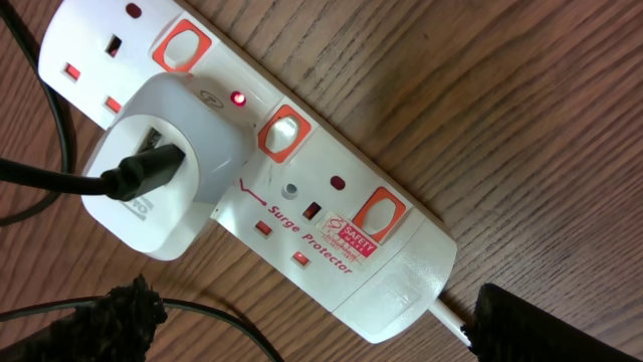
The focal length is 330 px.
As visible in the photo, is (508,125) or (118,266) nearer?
(508,125)

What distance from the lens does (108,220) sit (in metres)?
0.12

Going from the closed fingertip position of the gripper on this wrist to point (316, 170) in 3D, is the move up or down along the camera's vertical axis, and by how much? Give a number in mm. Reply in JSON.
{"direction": "up", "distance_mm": 39}

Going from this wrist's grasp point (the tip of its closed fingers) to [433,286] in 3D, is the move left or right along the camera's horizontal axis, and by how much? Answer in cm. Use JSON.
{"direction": "right", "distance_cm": 5.1}

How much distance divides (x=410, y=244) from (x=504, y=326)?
6.1 centimetres

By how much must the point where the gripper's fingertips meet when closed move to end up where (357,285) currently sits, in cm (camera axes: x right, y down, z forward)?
(1.8, 1.3, 5.4)

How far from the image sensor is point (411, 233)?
0.460ft

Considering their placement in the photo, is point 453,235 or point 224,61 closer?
point 224,61

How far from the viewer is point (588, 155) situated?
0.14 m

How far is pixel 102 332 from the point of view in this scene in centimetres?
7.1

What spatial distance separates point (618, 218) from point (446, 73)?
0.10 metres

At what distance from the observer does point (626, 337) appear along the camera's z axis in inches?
6.51

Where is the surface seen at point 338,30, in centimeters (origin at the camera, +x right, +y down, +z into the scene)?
(0.9, -6.6, 14.5)

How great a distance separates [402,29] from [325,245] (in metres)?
0.10

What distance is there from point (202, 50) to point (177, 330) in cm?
17.4

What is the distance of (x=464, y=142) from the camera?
150 mm

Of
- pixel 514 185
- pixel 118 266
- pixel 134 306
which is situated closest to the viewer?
pixel 134 306

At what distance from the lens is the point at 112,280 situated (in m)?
0.20

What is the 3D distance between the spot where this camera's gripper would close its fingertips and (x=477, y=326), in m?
0.05

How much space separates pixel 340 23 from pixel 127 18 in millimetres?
88

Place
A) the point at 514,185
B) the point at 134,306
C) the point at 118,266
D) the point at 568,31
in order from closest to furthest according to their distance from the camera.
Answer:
1. the point at 134,306
2. the point at 568,31
3. the point at 514,185
4. the point at 118,266

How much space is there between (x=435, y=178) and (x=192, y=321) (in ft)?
0.56

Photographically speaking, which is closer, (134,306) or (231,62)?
(134,306)

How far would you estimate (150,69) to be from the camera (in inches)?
5.30

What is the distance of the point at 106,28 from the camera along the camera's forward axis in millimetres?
133

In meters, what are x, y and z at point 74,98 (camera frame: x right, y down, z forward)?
(-0.108, -0.036, 0.143)

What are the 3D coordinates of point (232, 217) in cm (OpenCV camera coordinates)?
(-4.0, 1.7, 15.0)
